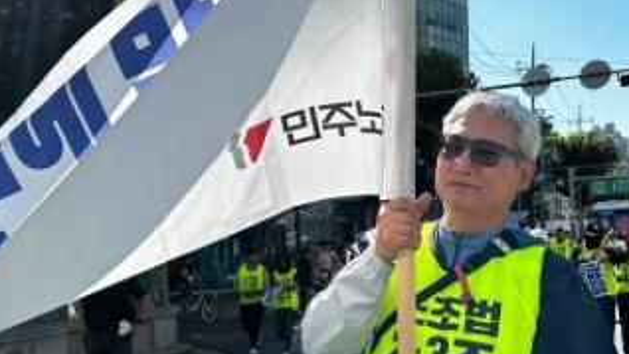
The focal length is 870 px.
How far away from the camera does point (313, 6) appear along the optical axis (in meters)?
2.43

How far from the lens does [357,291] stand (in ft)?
7.13

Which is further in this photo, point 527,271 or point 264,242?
point 264,242

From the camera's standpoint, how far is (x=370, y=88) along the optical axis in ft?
7.94

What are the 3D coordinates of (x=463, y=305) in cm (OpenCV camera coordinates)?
(37, 32, 214)

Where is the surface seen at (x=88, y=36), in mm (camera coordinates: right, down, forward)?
(-653, -403, 2574)

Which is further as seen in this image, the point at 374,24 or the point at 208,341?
the point at 208,341

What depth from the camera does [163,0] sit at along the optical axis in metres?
2.46

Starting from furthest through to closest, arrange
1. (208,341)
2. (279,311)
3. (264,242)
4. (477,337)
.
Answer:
1. (264,242)
2. (208,341)
3. (279,311)
4. (477,337)

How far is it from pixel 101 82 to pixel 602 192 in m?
77.6

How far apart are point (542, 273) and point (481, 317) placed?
186 millimetres

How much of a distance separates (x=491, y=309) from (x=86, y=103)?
1197 millimetres

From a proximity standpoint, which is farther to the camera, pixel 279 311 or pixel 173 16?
pixel 279 311

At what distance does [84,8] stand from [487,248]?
18.9 meters

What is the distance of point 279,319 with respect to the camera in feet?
43.5

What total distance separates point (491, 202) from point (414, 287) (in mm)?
314

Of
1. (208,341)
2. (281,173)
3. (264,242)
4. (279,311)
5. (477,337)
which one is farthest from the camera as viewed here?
(264,242)

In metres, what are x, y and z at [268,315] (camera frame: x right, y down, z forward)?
(-1.13, 3.39, 21.16)

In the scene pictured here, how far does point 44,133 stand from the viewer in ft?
7.74

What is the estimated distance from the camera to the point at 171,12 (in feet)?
8.03

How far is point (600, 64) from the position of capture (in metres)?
19.9

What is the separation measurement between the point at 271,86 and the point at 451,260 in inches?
27.2

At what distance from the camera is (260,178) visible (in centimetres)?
246
